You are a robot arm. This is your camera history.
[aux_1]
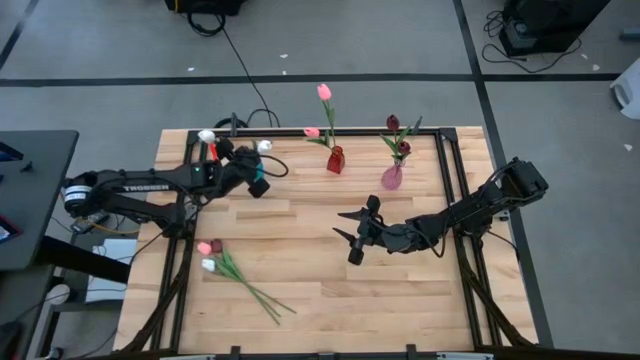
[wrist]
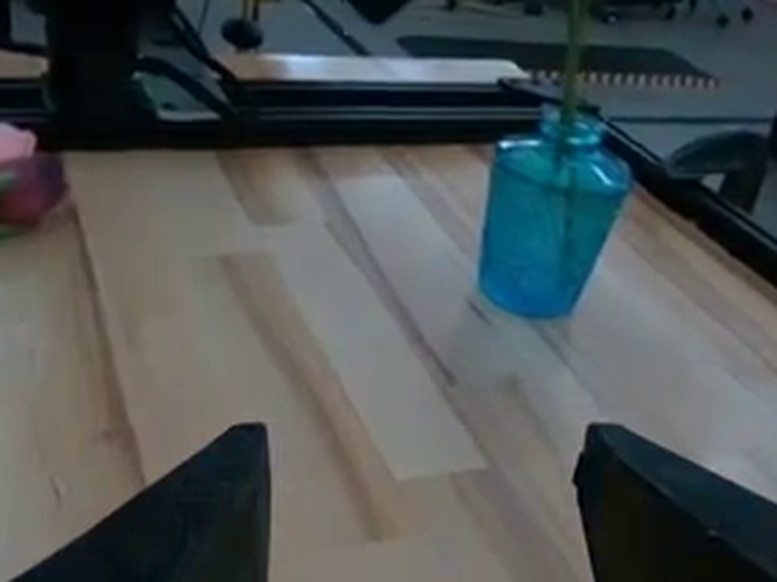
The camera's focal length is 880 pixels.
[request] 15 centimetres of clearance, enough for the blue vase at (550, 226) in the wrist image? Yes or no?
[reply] yes
